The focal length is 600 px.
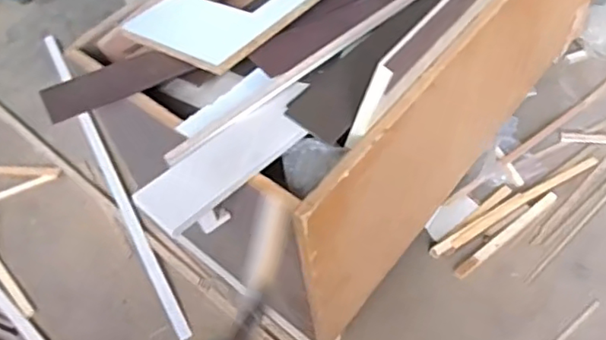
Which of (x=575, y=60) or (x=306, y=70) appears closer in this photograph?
(x=306, y=70)

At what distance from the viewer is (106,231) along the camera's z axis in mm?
1567

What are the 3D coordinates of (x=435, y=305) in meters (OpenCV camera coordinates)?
(0.312, 0.311, 1.420)

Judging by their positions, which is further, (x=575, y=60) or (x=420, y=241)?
(x=575, y=60)

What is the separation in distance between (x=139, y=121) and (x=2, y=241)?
0.445m

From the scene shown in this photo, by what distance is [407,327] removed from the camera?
138.5 centimetres

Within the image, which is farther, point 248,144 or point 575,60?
point 575,60

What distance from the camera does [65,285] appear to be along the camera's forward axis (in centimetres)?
150.8

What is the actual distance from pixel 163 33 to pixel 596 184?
3.911 ft

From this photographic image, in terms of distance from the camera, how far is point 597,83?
179.6 cm

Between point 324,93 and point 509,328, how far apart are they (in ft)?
2.605

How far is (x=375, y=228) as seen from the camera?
1113 millimetres

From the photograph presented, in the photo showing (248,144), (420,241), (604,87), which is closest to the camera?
(248,144)

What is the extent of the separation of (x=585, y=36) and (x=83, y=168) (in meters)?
1.553

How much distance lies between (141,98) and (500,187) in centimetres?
99.5

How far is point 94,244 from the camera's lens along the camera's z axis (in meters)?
1.554

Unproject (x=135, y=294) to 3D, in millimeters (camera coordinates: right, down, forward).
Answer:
(-394, 290, 1489)

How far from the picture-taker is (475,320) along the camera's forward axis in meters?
1.405

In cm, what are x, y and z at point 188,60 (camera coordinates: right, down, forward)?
(-18.8, -18.4, 98.6)

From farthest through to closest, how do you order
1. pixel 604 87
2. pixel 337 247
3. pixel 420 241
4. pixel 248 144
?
pixel 604 87 → pixel 420 241 → pixel 337 247 → pixel 248 144

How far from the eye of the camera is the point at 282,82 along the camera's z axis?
0.949 meters

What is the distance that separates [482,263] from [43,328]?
1.034 meters

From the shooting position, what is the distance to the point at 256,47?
991 mm
